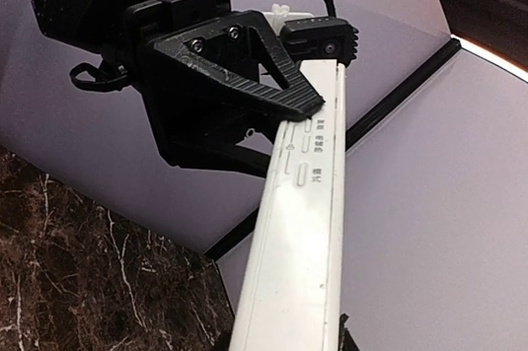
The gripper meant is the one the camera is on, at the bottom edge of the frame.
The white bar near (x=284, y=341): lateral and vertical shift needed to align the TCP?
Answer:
0 centimeters right, 2 centimeters up
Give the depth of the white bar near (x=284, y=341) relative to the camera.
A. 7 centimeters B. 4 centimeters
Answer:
A
